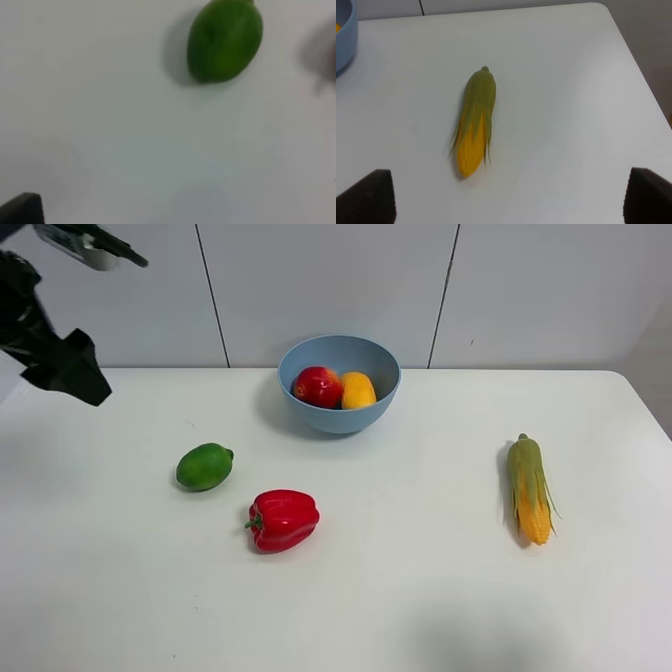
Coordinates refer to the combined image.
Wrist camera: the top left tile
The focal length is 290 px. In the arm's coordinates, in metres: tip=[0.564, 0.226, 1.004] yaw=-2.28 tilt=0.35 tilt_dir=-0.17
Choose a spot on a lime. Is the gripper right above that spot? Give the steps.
Lime: pixel (225, 37)
Going straight down, the gripper lands at: (210, 134)
Offset right in the image ≈ 0.013 m
Offset up in the image ≈ 0.101 m
Image right, in the arm's axes = (cos(yaw), sin(yaw)) = (cos(-2.28), sin(-2.28)) = (-0.651, -0.759)
Image up, in the arm's axes = (-sin(yaw), cos(yaw)) = (0.759, -0.651)
Move = offset right × image right + offset up × image up = 0.013 × (-0.651, -0.759) + 0.101 × (0.759, -0.651) = (0.068, -0.076) m
New position = tip + move = (0.564, 0.226) + (0.068, -0.076) = (0.632, 0.150) m
Distance to move = √(0.068² + (-0.076)²) = 0.102 m
Lined up (within 0.02 m)? 0.102 ≥ 0.02, so no
